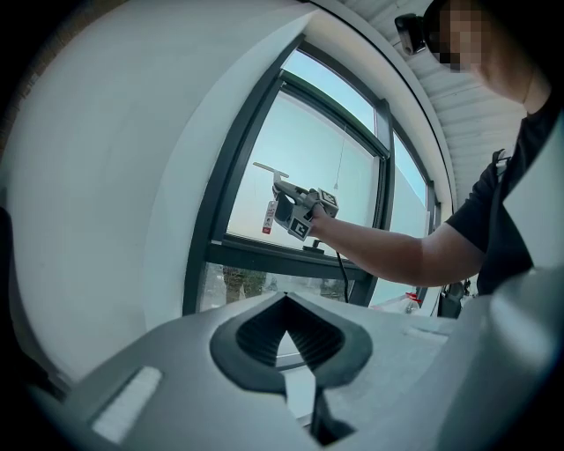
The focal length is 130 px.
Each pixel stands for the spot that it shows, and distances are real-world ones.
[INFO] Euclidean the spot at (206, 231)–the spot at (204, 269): 14.2 cm
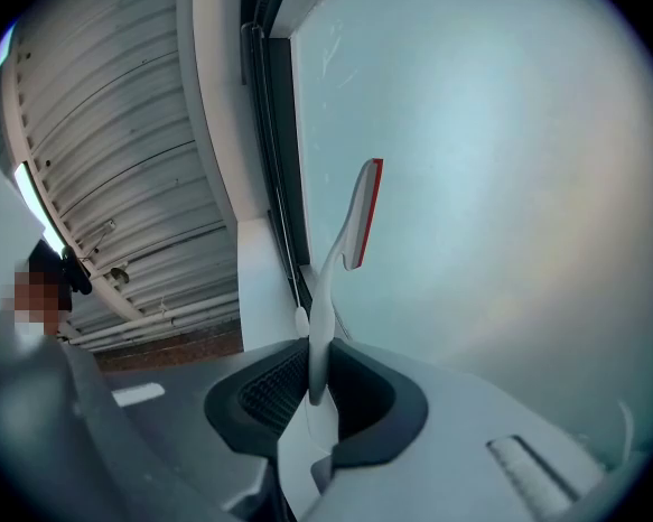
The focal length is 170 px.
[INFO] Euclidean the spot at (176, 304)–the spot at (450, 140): 234.4 cm
